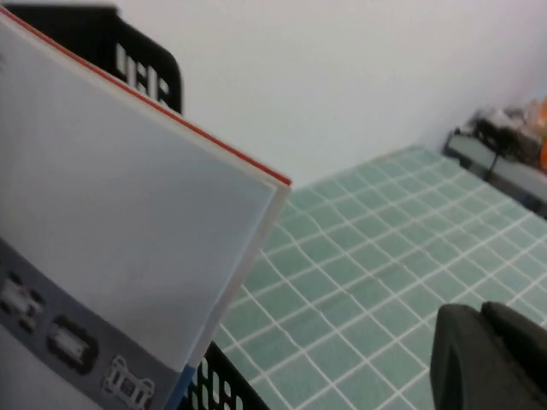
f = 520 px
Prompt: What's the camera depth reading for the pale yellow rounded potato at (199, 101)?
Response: There isn't a pale yellow rounded potato in this view.

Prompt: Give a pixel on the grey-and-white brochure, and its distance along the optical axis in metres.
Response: (129, 222), 0.245 m

